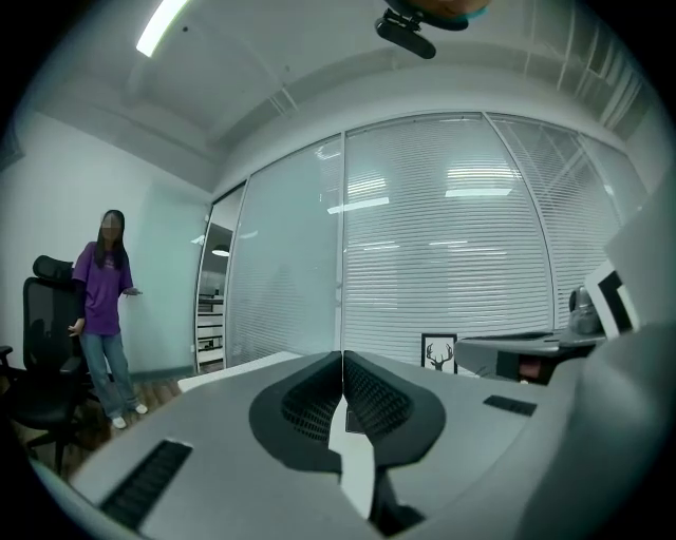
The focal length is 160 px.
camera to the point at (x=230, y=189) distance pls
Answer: 161.8 cm
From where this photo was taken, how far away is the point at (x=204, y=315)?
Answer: 175.0 cm
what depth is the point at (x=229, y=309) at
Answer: 123.4 cm
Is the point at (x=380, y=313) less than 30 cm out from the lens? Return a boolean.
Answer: False
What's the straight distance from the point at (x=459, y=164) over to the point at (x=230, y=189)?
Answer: 226.9 cm
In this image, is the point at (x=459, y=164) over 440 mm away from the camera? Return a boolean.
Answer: True
